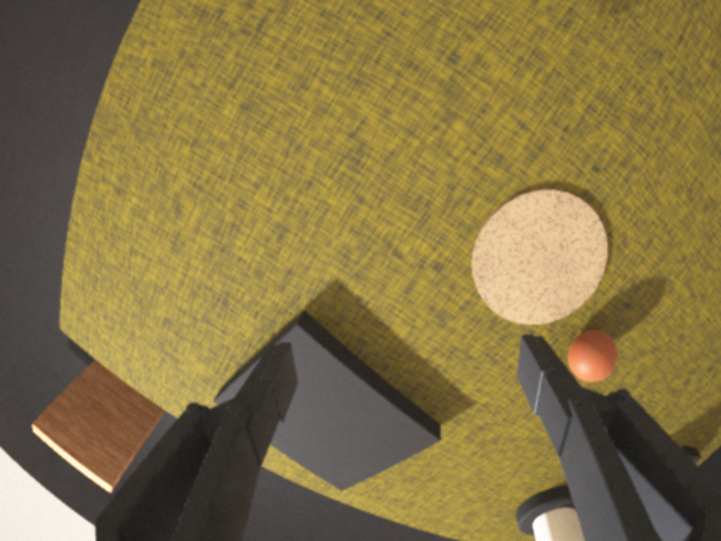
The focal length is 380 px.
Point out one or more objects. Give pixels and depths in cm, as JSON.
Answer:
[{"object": "coaster", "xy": [539, 256], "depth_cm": 24.1}, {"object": "ball", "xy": [593, 355], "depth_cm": 23.2}, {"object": "box", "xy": [340, 409], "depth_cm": 29.4}]

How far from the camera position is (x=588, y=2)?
0.171m

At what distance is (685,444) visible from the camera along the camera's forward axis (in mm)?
304

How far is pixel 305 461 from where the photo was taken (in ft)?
1.079

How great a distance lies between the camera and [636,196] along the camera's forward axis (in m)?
0.216

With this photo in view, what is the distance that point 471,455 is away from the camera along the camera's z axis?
32.9 centimetres

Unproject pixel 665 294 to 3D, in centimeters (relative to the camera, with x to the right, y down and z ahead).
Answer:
(24.5, 2.2, 24.0)

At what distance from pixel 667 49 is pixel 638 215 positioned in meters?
0.126

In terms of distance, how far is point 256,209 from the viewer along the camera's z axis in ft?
0.852

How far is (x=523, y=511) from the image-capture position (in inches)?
13.67

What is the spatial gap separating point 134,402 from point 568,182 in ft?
6.050

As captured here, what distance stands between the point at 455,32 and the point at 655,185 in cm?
17.6

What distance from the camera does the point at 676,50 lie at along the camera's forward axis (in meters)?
0.169

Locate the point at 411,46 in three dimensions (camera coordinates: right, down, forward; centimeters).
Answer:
(2.8, -13.6, 20.4)
